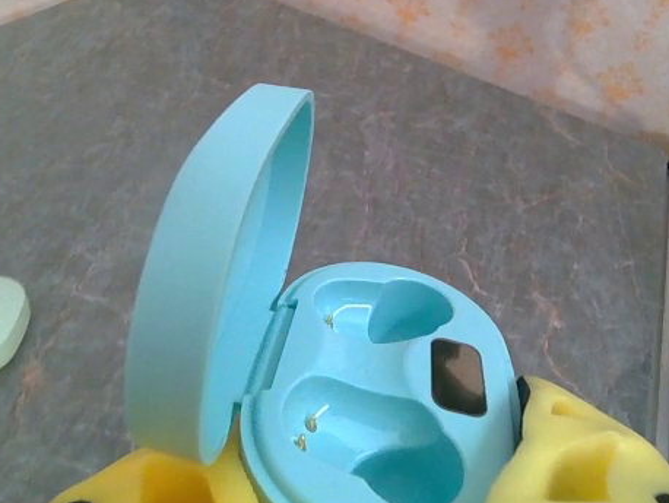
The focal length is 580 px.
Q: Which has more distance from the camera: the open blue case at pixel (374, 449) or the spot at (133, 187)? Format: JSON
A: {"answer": "spot at (133, 187)"}
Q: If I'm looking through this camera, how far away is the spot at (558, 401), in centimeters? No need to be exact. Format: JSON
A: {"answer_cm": 8}
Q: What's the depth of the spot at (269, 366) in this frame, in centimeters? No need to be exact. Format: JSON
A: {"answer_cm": 8}
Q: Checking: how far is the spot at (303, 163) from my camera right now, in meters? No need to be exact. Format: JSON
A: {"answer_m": 0.10}
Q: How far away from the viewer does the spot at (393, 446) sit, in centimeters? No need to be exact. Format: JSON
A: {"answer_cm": 8}
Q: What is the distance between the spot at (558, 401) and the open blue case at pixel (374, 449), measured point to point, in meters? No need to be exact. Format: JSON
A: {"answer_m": 0.03}
